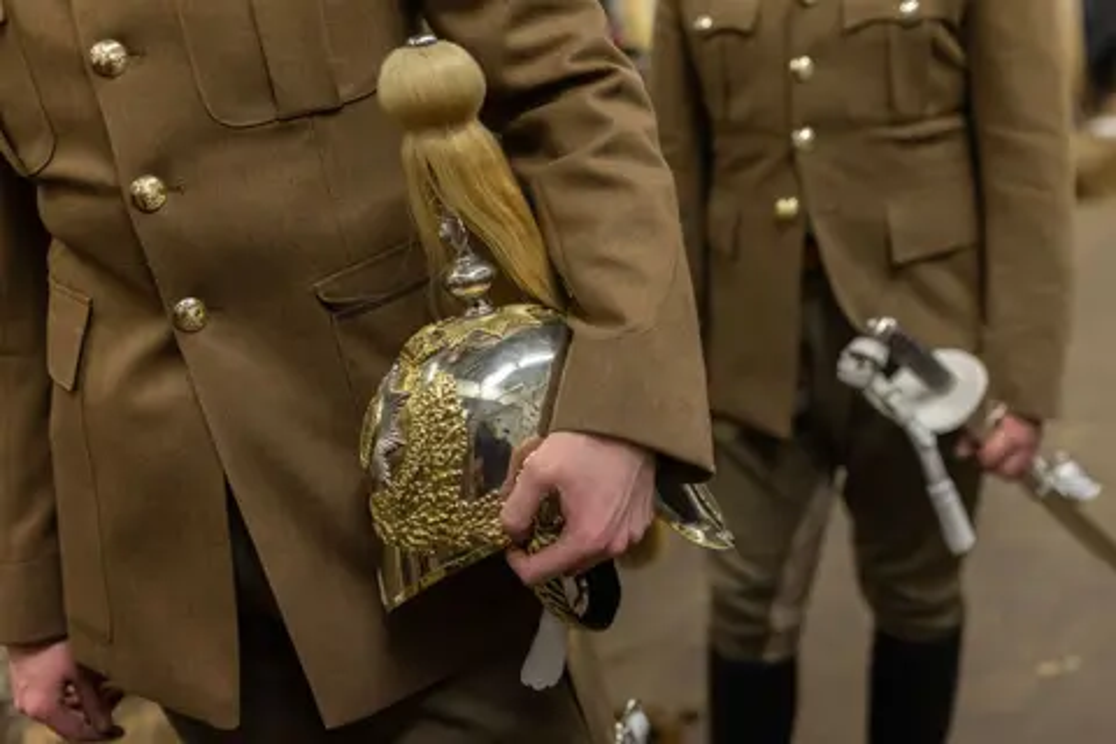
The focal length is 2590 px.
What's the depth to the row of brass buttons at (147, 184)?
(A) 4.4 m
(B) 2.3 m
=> B
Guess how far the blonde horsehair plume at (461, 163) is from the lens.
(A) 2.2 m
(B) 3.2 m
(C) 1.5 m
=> A
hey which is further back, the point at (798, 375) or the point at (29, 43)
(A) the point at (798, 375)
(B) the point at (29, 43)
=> A
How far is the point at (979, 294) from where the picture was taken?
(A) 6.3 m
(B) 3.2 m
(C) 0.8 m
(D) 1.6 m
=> B
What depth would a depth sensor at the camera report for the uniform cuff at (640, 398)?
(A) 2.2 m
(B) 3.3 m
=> A
